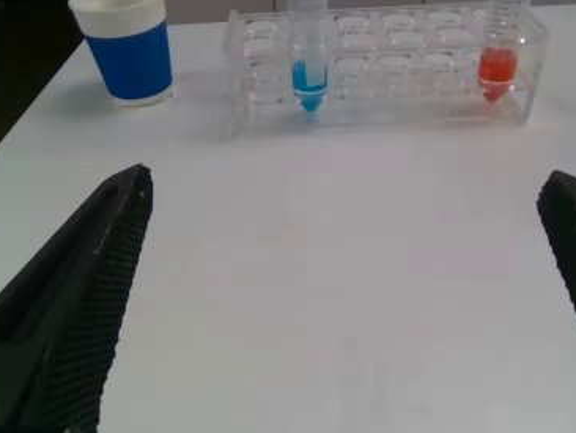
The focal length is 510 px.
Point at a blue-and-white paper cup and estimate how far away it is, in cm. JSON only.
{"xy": [120, 10], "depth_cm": 39.5}
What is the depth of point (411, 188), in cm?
35.3
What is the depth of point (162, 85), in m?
0.459
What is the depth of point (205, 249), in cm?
31.9
